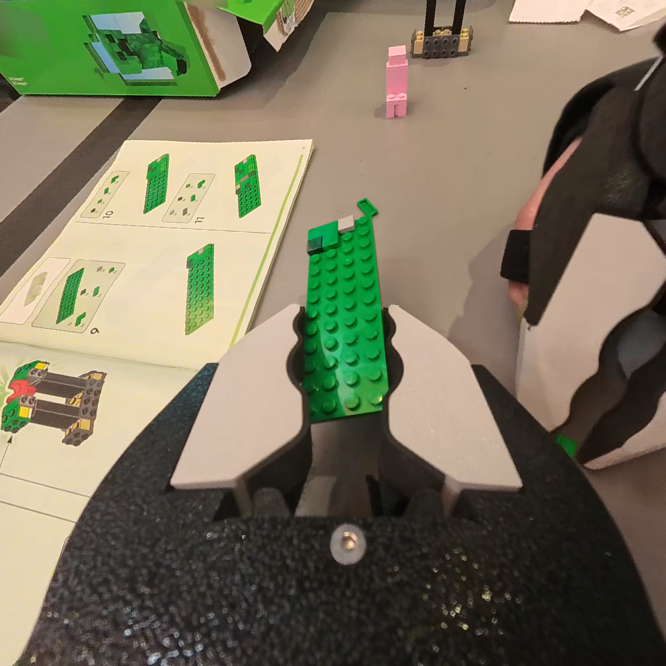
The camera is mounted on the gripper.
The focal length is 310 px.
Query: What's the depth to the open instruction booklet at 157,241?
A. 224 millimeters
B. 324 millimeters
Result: A. 224 millimeters
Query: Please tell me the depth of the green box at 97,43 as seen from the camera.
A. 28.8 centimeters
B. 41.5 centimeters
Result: A. 28.8 centimeters
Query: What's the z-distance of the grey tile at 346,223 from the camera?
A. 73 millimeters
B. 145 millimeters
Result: B. 145 millimeters
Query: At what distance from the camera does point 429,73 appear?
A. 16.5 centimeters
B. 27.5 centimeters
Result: B. 27.5 centimeters
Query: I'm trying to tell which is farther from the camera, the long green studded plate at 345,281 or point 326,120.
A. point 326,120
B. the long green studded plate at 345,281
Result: A. point 326,120
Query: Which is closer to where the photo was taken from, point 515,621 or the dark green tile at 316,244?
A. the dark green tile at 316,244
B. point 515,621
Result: B. point 515,621
